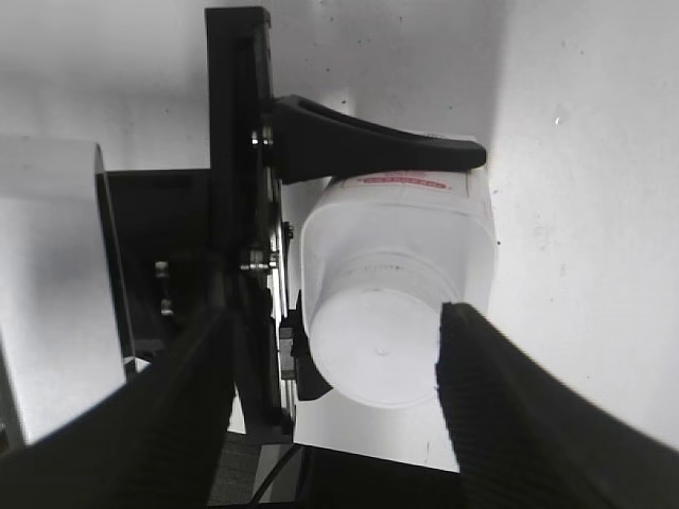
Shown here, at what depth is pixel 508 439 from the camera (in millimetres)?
79

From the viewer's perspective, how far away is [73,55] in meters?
0.255

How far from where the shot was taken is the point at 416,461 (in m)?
0.315

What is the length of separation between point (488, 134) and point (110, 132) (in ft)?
0.613

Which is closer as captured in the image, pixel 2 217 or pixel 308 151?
pixel 2 217

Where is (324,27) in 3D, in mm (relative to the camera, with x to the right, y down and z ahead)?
(-8, -88, 220)

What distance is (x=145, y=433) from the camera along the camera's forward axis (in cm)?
7.2

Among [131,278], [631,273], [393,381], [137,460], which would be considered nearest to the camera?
[137,460]

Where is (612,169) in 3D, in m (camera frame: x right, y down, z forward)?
(0.111, -0.027, 0.215)

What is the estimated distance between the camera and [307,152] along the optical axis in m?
0.161

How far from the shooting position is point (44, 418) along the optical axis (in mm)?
106

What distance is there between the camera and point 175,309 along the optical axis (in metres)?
0.157

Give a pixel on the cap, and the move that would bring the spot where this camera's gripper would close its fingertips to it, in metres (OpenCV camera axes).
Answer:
(377, 344), offset (0.010, 0.001, 0.006)

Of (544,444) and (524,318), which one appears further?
(524,318)

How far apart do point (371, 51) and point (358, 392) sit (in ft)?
0.478

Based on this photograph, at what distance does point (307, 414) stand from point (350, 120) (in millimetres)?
209

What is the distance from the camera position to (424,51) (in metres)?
0.214

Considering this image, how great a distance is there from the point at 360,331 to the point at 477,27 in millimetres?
140
